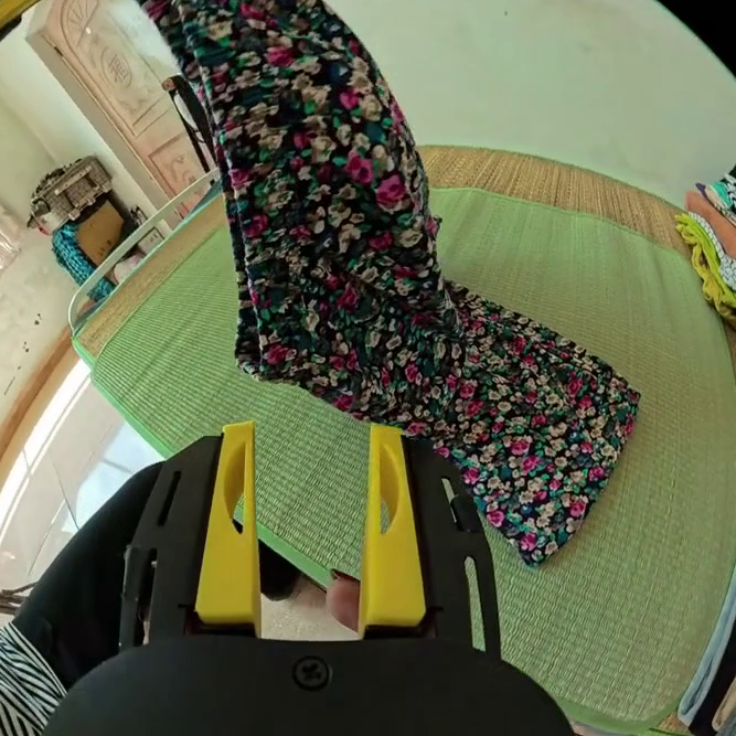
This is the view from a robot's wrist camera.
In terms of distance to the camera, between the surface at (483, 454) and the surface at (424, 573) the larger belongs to the surface at (483, 454).
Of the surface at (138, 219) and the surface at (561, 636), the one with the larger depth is the surface at (138, 219).
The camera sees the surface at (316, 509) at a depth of 26.7cm.
